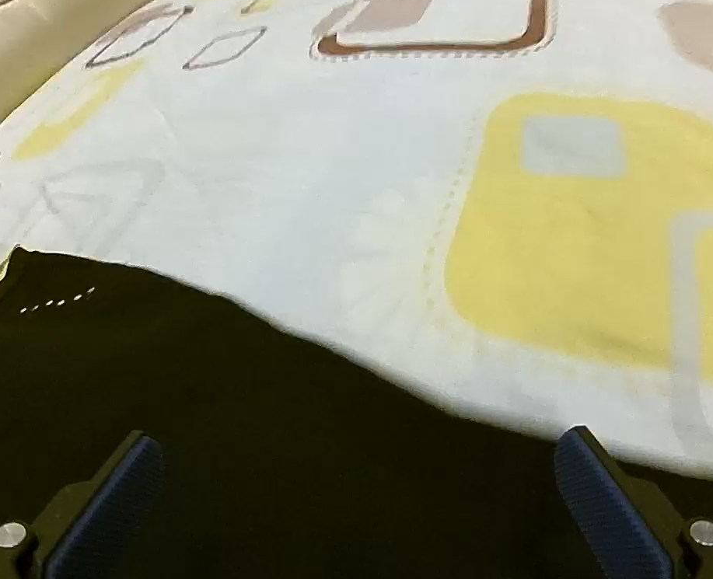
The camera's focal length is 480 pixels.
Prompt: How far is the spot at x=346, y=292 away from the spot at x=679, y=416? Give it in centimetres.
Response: 16.7

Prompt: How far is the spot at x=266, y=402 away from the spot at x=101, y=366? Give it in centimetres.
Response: 10.2

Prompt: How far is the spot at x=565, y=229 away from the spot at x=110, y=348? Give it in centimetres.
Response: 25.0

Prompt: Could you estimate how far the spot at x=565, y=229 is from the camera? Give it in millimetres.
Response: 227

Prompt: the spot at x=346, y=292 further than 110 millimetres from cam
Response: yes

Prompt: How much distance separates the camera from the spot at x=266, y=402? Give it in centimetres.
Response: 19.6

